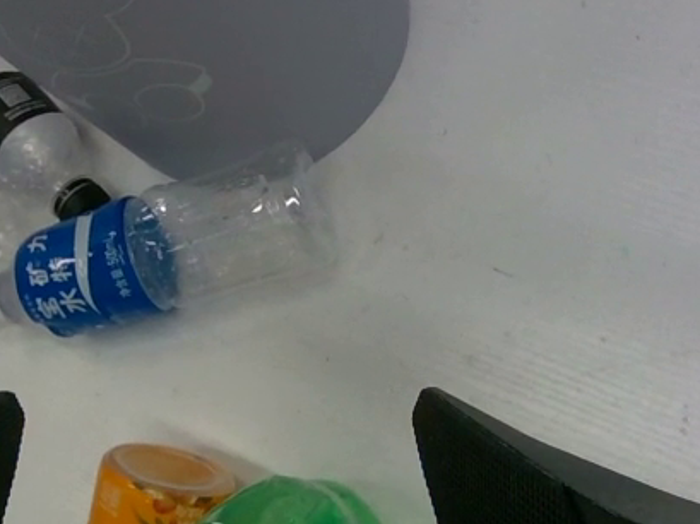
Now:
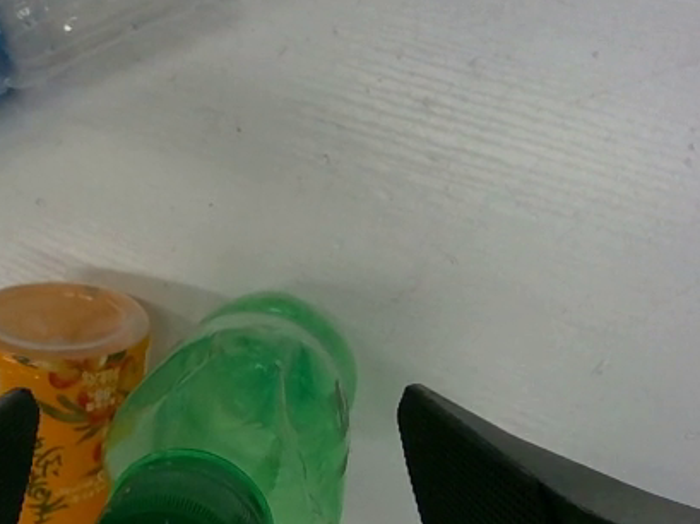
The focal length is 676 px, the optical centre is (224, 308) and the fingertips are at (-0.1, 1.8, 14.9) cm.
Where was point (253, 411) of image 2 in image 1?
[279, 522]
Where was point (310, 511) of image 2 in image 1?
out of view
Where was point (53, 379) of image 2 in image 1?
[156, 504]
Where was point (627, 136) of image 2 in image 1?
[630, 403]
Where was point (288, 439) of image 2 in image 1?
out of view
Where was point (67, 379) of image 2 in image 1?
[165, 507]
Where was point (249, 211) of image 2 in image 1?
[326, 419]
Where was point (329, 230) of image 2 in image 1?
[386, 443]
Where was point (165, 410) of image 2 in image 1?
[221, 511]
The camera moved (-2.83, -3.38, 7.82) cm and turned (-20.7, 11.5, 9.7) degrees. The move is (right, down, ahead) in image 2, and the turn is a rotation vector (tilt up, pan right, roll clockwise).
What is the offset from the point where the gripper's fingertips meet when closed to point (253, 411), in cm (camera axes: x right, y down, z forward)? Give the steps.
In image 1: (279, 522)
Lens distortion: small
Without the rotation = (279, 522) rotated by (20.7, -11.5, -9.7) degrees = (156, 271)
Disparity in y = 271 - 411 = -140 px
Pixels from centre = 271 - 308 = -37 px
Depth = (focal length * move down - pixels from centre * move ahead) / disparity = (676 * (-3.38) - (-37) * 7.82) / (-140) = (-2284.88 - (-289.34)) / (-140) = -1995.54 / (-140) = 14.3 cm
Right of the camera = (x - centre x) * depth / focal length = (253 - 224) * 14.3 / 676 = 0.6 cm
Down from the camera = (y - centre y) * depth / focal length = (411 - 308) * 14.3 / 676 = 2.2 cm
Offset = (right, down, depth) - fingertips = (0.6, 2.2, 14.3) - (-0.1, 1.8, 14.9) = (0.7, 0.4, -0.6) cm
Between the fingers? yes
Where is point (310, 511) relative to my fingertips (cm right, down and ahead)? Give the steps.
In image 1: out of view, so can't triangulate
Depth by eye: about 14.9 cm
Right of the camera = (x - centre x) * depth / focal length = (310 - 224) * 14.9 / 676 = 1.9 cm
Down from the camera = (y - centre y) * depth / focal length = (511 - 308) * 14.9 / 676 = 4.5 cm
Offset = (right, down, depth) - fingertips = (1.9, 4.5, 14.9) - (-0.1, 1.8, 14.9) = (2.0, 2.7, 0.0) cm
Between the fingers? maybe
